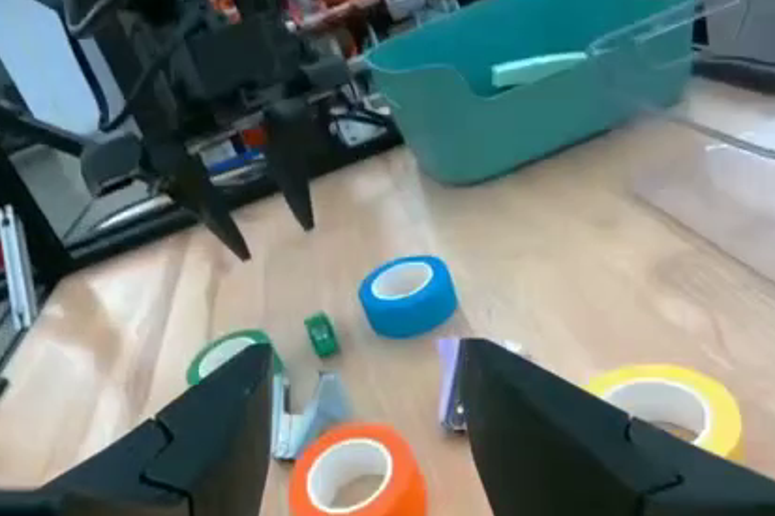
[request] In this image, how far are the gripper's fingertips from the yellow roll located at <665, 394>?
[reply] approx. 21 cm
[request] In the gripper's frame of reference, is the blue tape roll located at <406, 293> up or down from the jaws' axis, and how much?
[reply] down: 12 cm
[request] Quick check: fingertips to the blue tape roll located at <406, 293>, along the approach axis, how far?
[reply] approx. 30 cm
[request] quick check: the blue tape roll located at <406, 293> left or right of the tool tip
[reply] right
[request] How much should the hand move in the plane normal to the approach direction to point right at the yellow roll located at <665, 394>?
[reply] right: 14 cm; down: 9 cm
